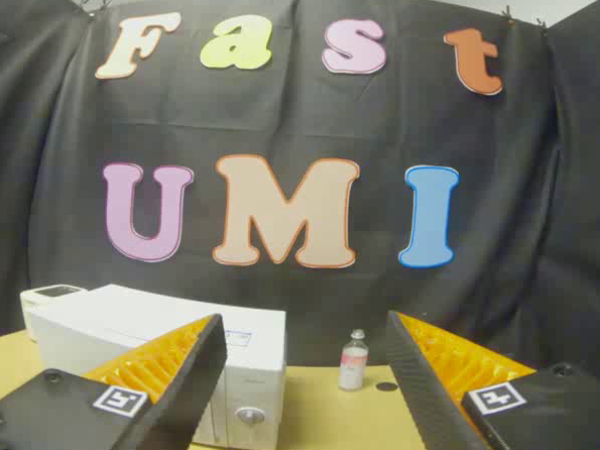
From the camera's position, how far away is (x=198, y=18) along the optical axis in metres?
0.838

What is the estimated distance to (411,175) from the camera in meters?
0.828

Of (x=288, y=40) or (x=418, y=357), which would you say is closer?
(x=418, y=357)

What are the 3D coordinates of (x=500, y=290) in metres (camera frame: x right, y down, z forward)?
(0.595, 0.244, 0.824)

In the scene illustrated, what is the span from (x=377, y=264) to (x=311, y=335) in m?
0.283

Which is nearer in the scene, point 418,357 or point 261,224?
point 418,357

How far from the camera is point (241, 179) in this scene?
837mm

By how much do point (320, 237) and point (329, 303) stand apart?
0.663ft

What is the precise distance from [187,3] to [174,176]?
734mm

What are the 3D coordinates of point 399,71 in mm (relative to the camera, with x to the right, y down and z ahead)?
(300, -510, 825)

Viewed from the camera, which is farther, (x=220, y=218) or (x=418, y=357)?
(x=220, y=218)

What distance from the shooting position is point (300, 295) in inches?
33.04

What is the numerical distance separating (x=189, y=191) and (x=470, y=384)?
84.6cm

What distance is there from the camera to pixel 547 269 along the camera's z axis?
757 millimetres

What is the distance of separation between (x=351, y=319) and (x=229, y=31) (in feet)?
3.426

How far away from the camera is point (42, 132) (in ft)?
2.778

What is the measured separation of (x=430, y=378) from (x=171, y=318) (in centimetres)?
55.3

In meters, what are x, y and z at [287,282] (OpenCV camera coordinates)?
(-0.032, 0.171, 0.839)

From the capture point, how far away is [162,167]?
32.87 inches

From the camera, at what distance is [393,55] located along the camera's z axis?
2.710 feet

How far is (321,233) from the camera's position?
83.6cm
